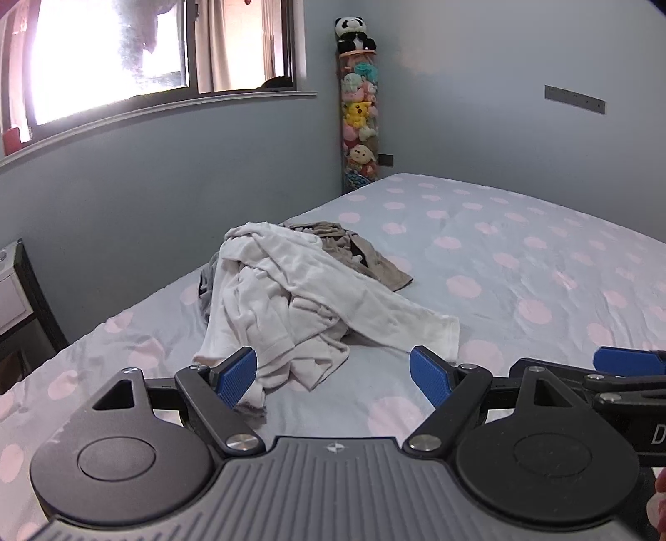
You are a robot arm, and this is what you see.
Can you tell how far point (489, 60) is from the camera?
Roughly 1.44 m
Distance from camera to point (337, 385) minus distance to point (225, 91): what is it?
Roughly -0.99 m
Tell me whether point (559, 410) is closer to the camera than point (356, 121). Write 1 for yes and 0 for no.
1
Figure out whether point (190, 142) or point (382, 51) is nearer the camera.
Point (190, 142)
